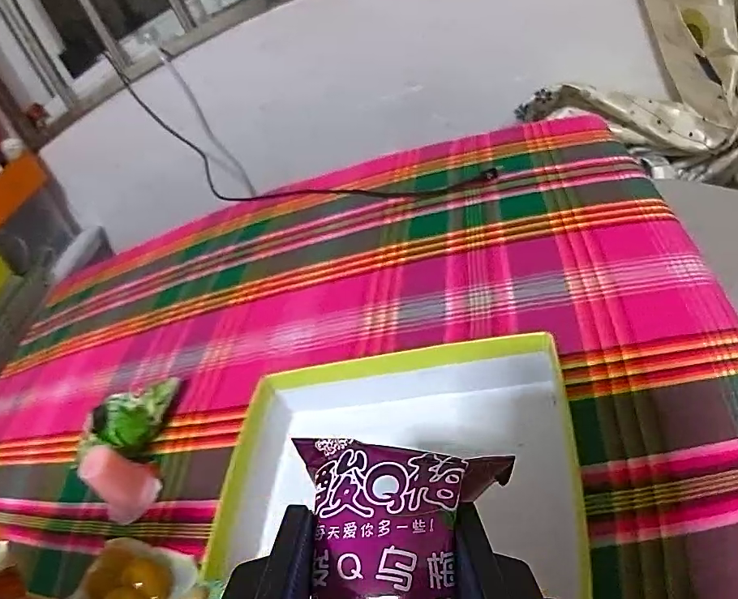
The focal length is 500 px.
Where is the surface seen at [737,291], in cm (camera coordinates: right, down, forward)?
(41.3, -2.9, 45.4)

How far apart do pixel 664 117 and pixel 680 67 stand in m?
0.079

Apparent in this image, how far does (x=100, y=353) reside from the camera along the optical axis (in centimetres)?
43.9

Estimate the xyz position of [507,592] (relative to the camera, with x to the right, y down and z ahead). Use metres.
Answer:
(0.025, 0.051, 0.075)

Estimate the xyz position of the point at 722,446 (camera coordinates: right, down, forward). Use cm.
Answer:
(15.6, 5.7, 17.3)

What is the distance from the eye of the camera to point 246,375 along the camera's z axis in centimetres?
32.6

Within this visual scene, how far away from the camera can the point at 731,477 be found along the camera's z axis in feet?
0.526

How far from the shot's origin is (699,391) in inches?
7.78

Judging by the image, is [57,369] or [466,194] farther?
[57,369]

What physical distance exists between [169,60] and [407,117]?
376 millimetres

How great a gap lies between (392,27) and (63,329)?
570 mm

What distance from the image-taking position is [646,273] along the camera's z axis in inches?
10.57

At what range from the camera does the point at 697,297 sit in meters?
0.241

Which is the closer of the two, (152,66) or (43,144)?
(152,66)

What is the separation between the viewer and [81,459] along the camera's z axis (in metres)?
0.282

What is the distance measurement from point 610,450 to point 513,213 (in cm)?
21.3

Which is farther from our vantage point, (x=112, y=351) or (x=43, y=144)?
(x=43, y=144)

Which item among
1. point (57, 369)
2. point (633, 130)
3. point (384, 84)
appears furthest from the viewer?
point (384, 84)

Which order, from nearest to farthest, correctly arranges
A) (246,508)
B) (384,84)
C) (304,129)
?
(246,508) < (384,84) < (304,129)

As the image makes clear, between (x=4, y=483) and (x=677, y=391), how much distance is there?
20.53 inches

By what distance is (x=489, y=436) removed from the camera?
0.221m

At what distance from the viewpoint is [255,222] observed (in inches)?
20.41

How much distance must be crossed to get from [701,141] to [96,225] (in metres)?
1.025
